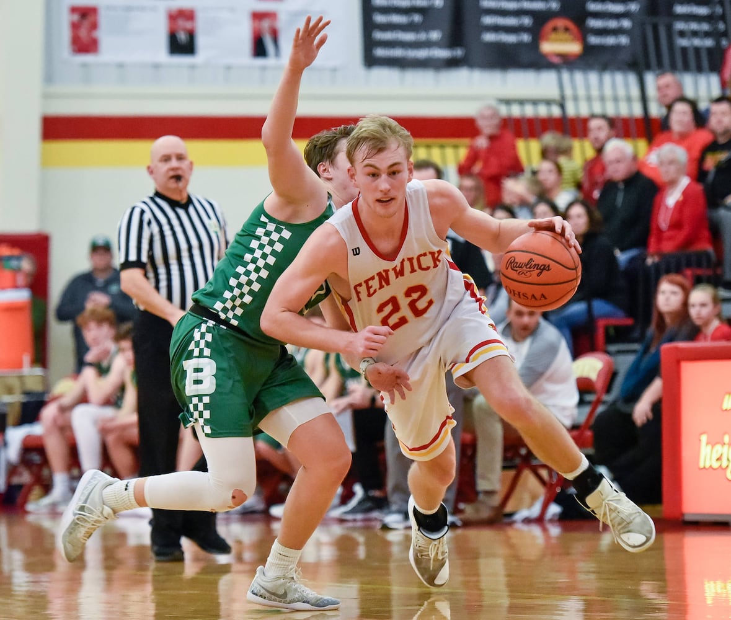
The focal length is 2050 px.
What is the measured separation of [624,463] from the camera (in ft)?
45.9

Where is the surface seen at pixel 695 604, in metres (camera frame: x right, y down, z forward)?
(1.07, 0.95, 6.61)

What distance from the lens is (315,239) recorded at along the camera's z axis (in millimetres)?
6929

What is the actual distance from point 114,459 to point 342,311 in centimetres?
1009

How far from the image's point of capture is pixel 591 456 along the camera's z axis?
1462 centimetres

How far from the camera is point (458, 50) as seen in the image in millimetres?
25651

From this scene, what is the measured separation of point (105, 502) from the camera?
7.81 metres

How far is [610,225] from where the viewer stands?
18677mm

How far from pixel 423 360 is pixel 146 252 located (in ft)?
10.5

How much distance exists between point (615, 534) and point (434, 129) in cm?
1899

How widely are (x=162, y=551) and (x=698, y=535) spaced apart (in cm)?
285

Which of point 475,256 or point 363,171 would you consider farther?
point 475,256

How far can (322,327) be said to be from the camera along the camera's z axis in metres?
6.91

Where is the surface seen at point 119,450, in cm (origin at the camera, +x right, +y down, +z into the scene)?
(-209, 120, 1743)

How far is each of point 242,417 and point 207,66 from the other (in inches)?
721

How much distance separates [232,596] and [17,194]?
16.9 metres

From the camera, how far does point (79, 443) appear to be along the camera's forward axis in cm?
1773

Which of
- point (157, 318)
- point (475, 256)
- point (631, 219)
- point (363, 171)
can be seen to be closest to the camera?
point (363, 171)

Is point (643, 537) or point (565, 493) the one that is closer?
point (643, 537)

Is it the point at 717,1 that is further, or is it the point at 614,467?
the point at 717,1

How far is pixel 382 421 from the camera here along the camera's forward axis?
15154 mm

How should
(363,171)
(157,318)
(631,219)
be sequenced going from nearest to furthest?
1. (363,171)
2. (157,318)
3. (631,219)

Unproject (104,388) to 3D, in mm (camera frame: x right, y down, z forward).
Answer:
(-2308, 693, 18081)
